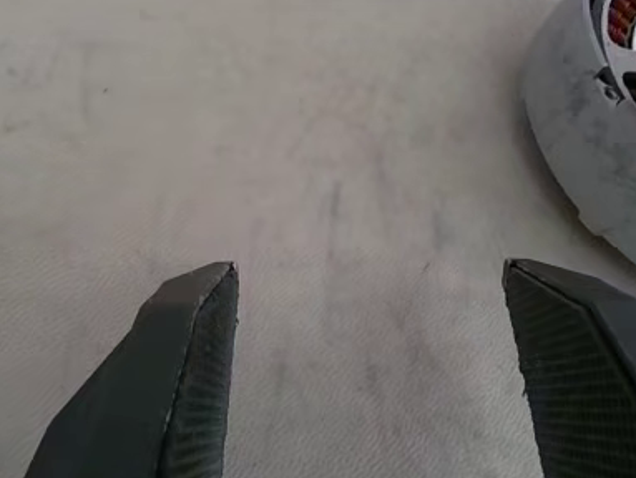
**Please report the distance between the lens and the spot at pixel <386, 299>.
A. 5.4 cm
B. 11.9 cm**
B.

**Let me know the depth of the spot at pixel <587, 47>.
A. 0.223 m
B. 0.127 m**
B.

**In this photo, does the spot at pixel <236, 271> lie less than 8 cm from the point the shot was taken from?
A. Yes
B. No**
B.

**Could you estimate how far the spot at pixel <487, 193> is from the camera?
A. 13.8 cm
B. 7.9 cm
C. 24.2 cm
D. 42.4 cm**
A.

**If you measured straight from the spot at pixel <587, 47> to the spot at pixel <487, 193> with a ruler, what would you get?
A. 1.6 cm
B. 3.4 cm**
B.

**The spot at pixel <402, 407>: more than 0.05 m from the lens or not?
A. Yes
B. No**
A.

